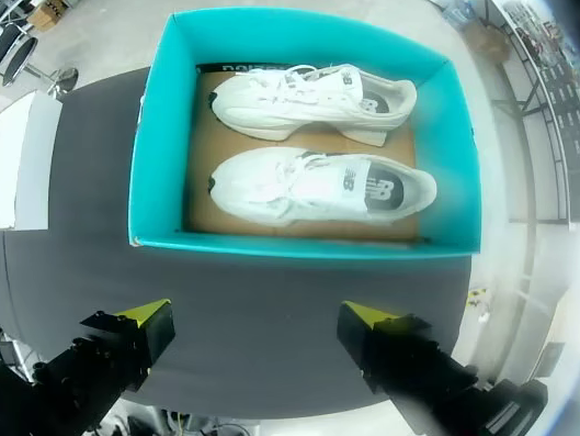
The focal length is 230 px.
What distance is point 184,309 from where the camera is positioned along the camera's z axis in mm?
327

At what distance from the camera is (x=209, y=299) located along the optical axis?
0.33m

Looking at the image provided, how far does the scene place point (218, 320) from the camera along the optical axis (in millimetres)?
334

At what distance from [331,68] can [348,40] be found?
6.8cm

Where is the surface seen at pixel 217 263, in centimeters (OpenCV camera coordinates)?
(-10.9, 6.8, 33.4)

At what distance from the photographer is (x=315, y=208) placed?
0.867 feet

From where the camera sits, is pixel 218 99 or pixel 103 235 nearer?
pixel 218 99

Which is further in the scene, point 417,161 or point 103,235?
point 417,161

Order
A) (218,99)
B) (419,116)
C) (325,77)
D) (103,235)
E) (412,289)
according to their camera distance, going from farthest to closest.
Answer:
(412,289) > (419,116) > (103,235) > (218,99) > (325,77)

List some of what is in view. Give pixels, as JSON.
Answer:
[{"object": "white box", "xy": [15, 163]}, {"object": "box wall", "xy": [298, 242]}]

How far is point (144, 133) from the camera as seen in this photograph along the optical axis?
0.18m

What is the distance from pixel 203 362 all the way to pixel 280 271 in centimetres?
21.9

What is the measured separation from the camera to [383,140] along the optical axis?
34.5cm

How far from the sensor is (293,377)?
35.1cm

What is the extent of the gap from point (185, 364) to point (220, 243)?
292mm

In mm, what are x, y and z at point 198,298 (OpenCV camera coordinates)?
(-141, 127, 330)

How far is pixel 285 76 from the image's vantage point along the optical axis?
0.821 ft

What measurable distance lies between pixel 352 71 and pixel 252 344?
42.2cm
